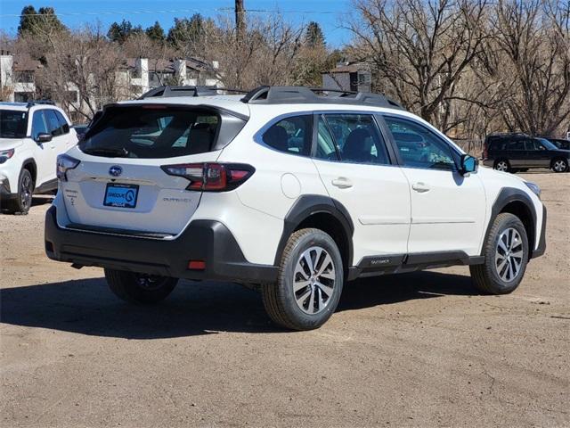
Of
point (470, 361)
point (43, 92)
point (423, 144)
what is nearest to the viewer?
point (470, 361)

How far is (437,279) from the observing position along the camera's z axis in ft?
30.9

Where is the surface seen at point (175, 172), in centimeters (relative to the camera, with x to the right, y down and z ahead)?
(-76, -29, 612)

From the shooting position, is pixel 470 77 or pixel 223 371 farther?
pixel 470 77

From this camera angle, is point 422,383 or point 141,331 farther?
point 141,331

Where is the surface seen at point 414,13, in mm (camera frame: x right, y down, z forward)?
(4988, -7696, 34062)

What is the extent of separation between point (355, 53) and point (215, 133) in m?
30.0

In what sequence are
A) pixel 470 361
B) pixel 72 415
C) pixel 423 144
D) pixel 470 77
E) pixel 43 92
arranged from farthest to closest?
pixel 43 92 > pixel 470 77 > pixel 423 144 > pixel 470 361 > pixel 72 415

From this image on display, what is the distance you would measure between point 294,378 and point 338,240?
5.68 ft

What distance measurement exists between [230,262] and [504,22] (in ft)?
135

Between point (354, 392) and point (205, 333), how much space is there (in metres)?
1.70

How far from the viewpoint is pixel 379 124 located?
24.5 feet

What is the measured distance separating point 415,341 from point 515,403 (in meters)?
1.37

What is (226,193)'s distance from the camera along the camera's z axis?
19.9 ft

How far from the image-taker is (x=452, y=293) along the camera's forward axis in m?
8.60

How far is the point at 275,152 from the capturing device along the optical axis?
6.47 meters

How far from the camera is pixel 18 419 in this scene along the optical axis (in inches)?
188

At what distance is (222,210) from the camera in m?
6.04

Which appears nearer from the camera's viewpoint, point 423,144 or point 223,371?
point 223,371

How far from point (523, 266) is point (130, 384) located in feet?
15.5

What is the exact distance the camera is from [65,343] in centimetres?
629

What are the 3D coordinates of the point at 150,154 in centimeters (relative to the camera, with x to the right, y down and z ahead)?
(-97, -43, 636)

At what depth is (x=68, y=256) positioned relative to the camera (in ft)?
21.8
